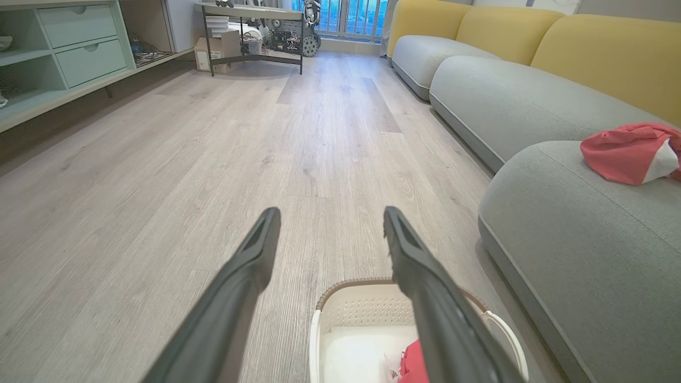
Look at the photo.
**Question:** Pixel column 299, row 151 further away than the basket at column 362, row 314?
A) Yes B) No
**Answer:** A

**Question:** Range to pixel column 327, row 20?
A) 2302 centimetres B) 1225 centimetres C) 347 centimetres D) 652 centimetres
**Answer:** C

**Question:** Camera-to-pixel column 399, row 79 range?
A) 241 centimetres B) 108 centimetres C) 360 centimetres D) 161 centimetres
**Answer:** A

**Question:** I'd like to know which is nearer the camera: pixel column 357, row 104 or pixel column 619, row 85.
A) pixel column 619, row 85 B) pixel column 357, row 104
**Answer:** A

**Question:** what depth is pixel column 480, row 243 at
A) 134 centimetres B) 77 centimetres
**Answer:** B

